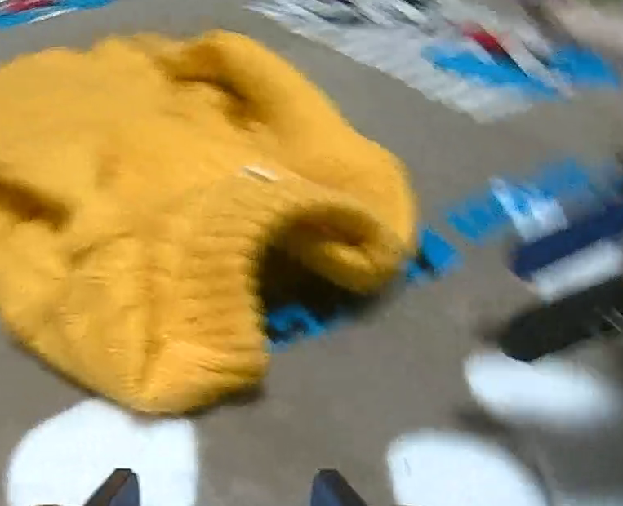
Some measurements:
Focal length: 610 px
Distance of the point at (620, 355) from camera < 60 centimeters? Yes or no?
yes
Distance of the point at (506, 138) from camera < 96 centimeters? Yes or no?
yes
Distance of the point at (431, 19) from camera < 130 centimeters? Yes or no?
yes
